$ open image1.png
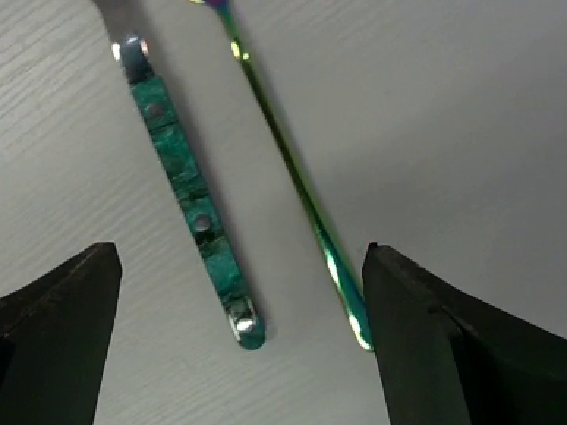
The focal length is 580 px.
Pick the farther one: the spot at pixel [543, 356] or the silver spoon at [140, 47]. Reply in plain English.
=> That would be the silver spoon at [140, 47].
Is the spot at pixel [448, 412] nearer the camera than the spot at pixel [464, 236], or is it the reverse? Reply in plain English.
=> I'd say the spot at pixel [448, 412].
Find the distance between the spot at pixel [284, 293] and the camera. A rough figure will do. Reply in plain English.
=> Roughly 0.24 metres from the viewpoint.
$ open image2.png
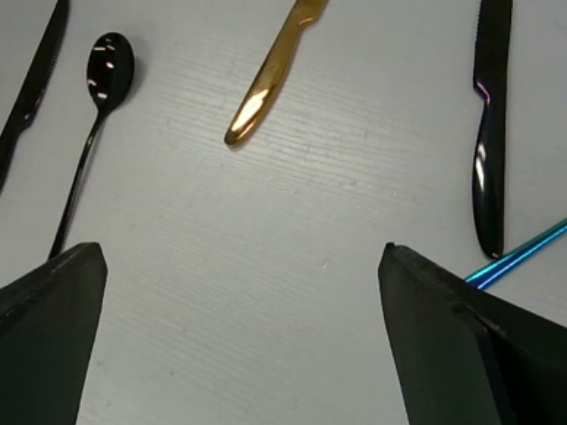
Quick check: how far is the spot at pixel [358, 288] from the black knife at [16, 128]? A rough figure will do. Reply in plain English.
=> Roughly 0.27 metres in a straight line.
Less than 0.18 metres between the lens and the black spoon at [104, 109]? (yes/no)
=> no
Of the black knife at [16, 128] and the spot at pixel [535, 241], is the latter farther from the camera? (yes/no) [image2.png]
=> no
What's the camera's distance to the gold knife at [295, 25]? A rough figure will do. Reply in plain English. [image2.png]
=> Approximately 0.38 metres.
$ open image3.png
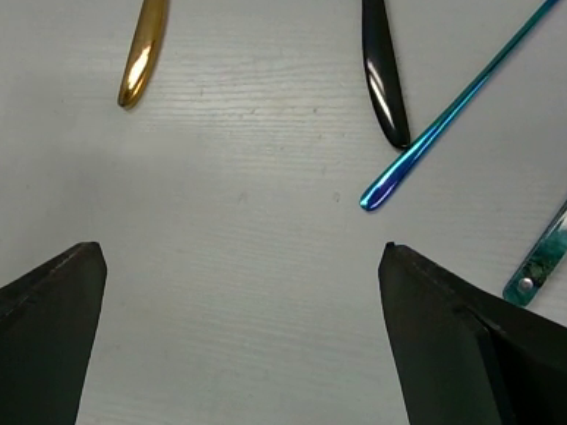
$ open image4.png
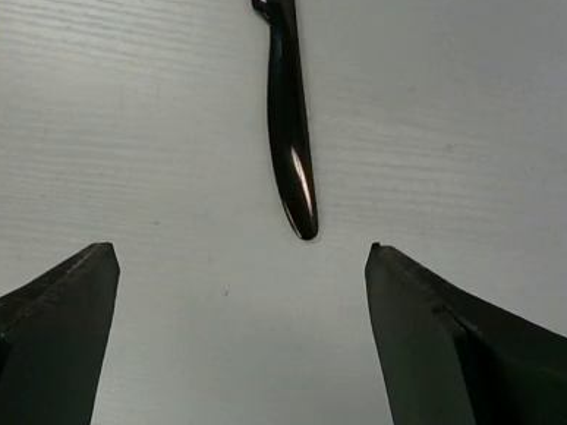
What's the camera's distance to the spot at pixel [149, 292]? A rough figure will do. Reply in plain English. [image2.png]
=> It's about 0.36 metres away.
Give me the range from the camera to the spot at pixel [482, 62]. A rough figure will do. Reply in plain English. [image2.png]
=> 0.35 metres, roughly.
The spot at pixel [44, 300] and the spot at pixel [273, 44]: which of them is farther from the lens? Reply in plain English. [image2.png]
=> The more distant is the spot at pixel [273, 44].
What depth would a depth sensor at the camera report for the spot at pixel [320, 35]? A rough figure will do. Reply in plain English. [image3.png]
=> Looks like 0.33 metres.
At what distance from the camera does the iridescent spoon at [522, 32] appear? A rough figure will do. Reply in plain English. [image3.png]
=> The camera is 0.30 metres from the iridescent spoon at [522, 32].
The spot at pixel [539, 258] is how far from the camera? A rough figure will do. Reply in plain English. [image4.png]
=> About 0.27 metres from the camera.
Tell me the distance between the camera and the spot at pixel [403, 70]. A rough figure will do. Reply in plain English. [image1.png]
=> Looks like 0.22 metres.
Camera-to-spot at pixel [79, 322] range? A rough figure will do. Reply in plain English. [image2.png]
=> It's 0.13 metres away.
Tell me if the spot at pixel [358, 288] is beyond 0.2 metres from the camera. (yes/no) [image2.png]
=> yes
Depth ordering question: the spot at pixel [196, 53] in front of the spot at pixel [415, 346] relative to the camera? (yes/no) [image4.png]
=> no
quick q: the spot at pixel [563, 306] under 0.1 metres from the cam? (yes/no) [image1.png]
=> no
